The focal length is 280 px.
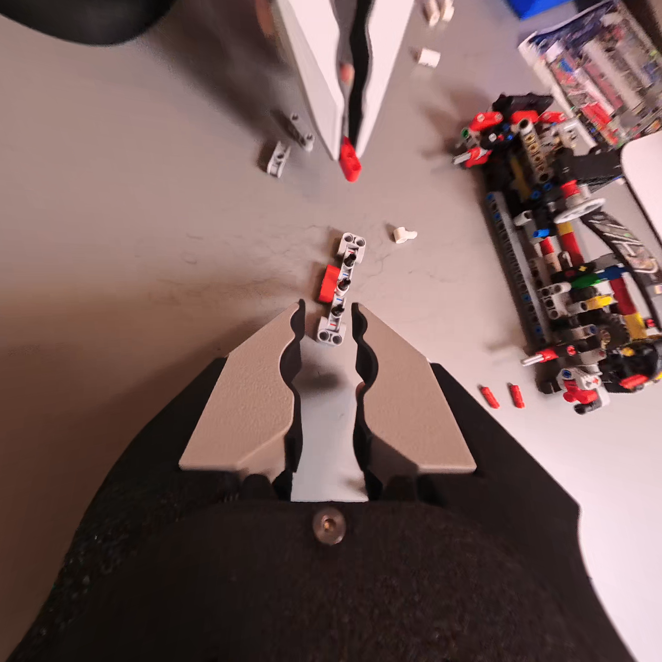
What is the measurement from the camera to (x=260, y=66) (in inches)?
7.44

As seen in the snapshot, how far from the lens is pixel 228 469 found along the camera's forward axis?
0.06m

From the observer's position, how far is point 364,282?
0.18m

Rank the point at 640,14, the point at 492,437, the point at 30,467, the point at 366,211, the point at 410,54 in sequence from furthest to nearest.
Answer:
the point at 640,14 → the point at 410,54 → the point at 366,211 → the point at 30,467 → the point at 492,437

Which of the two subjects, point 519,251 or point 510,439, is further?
point 519,251

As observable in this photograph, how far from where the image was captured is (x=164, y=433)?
0.229 ft

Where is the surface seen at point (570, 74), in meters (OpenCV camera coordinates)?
(0.234, -0.251, 0.271)

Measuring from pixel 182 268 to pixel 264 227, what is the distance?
53 mm

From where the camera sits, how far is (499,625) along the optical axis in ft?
0.13

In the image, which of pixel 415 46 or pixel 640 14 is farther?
pixel 640 14

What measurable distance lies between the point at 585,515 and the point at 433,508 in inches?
8.93

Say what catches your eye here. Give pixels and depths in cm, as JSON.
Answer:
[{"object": "large partly built lego model", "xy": [579, 257], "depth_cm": 19.3}, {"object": "printed booklet", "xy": [590, 68], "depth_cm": 28.2}, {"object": "white connector", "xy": [402, 234], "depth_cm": 18.5}, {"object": "grey beam assembly", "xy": [342, 287], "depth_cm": 16.7}]

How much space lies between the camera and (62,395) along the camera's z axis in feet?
0.43

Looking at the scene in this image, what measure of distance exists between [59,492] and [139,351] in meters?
0.07

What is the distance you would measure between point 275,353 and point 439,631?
0.250 feet

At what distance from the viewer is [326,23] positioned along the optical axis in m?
0.12

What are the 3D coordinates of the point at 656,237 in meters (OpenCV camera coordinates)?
(0.305, -0.087, 0.260)

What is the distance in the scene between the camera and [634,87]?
0.968 ft
